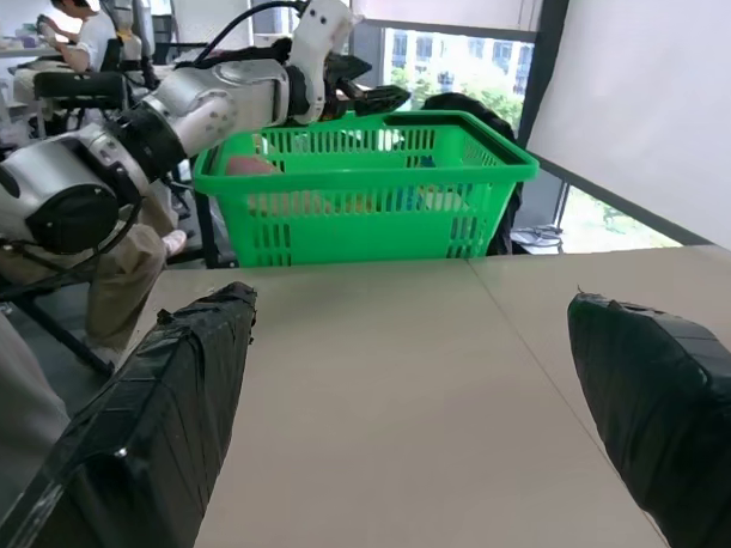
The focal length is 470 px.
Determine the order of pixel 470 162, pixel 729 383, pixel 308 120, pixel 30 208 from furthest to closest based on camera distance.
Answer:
pixel 470 162, pixel 308 120, pixel 30 208, pixel 729 383

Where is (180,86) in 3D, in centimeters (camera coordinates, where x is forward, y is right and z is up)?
(36.9, -14.7, 14.8)

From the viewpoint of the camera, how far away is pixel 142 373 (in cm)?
6.5

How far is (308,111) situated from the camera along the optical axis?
1.520ft

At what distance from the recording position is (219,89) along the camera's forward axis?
0.37m

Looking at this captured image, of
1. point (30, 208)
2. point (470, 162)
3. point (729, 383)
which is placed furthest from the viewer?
point (470, 162)

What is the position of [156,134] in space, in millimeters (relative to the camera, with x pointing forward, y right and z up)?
(365, -164, 109)

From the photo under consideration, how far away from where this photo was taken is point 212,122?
37.9cm

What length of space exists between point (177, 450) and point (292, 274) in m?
0.50

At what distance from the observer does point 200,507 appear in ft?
0.24

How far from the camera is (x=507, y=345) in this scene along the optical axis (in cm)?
46.1

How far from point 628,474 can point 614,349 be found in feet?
0.07

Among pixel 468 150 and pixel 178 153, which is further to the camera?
pixel 468 150

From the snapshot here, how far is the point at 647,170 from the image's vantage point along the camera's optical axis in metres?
0.91

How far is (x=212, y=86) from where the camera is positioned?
14.67 inches

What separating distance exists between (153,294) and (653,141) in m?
0.91

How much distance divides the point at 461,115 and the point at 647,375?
2.509 ft

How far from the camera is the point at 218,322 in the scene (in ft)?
0.27

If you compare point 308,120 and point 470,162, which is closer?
point 308,120

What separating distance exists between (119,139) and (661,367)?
38.7 centimetres

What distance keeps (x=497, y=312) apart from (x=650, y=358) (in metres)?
0.45

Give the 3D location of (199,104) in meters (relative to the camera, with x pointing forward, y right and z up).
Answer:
(0.370, -0.132, 0.134)

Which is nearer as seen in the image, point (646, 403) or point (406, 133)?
point (646, 403)
